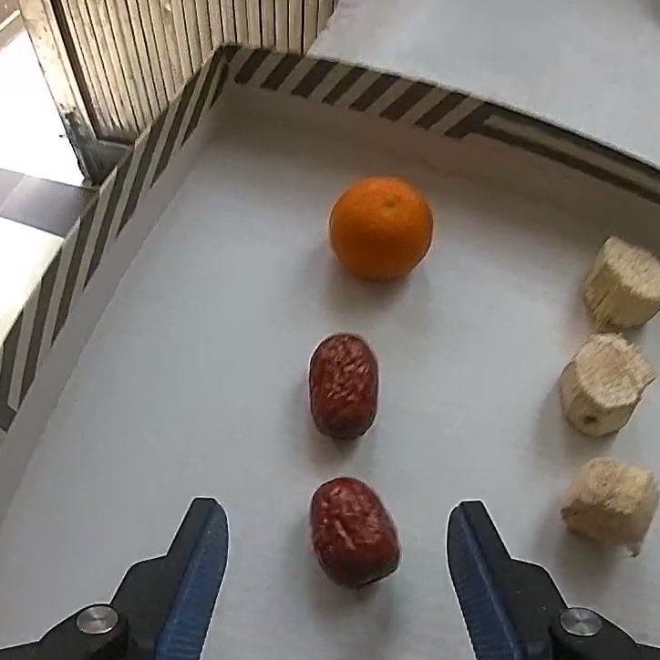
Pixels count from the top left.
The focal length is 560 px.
Q1. If the beige chunk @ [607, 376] were knocked directly away from the small orange @ [379, 224], would it slide toward the right or left edge of the picture? Return JSON.
A1. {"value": "right"}

Q2. Quick one: tapping the red date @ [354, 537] to move it farther from the beige chunk. right or left side, as seen in the image? Return JSON.
A2. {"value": "right"}

